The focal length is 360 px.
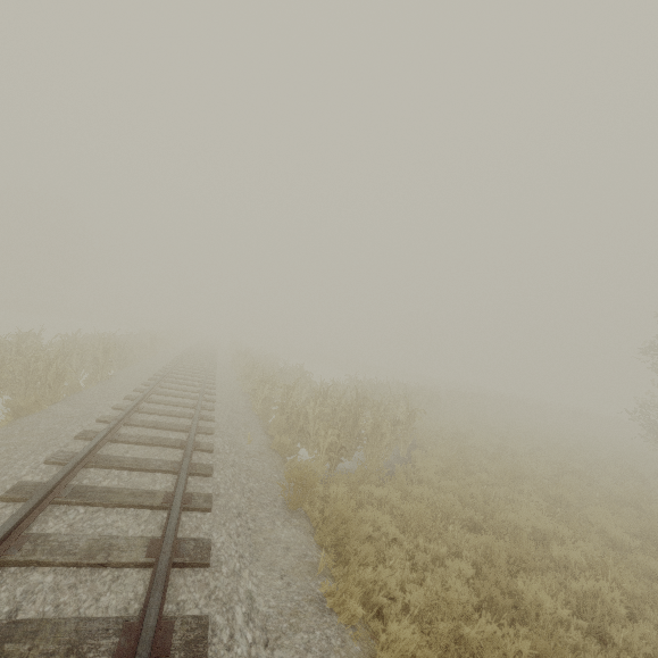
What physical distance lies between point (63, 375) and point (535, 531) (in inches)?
481

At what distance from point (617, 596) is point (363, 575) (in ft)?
12.2

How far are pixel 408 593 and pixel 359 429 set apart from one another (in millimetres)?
6422

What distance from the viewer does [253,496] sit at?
20.9 ft

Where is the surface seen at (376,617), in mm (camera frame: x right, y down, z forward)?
(610, 3665, 4704)

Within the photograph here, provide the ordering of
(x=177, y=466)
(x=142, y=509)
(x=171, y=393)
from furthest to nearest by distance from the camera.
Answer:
(x=171, y=393) > (x=177, y=466) > (x=142, y=509)

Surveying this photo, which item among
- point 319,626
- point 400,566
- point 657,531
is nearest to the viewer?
point 319,626

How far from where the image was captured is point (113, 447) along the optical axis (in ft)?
22.5

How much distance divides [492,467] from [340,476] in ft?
20.8

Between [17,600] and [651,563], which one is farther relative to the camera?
[651,563]

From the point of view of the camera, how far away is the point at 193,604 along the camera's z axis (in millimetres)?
3534

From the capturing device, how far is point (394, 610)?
4.53 m

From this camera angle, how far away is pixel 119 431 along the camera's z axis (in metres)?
7.79

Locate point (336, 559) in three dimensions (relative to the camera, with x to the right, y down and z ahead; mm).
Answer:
(128, 3536, 5663)

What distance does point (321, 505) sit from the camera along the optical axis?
22.5 ft

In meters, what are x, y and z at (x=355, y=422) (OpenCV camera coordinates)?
(0.81, 2.87, 11.20)

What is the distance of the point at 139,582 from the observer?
3668mm

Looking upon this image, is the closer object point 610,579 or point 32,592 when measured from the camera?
point 32,592

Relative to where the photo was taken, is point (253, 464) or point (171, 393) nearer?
point (253, 464)

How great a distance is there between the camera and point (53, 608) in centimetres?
319

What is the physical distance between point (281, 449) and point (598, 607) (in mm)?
6731

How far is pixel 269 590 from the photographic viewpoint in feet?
13.6

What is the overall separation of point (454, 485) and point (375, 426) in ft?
11.1
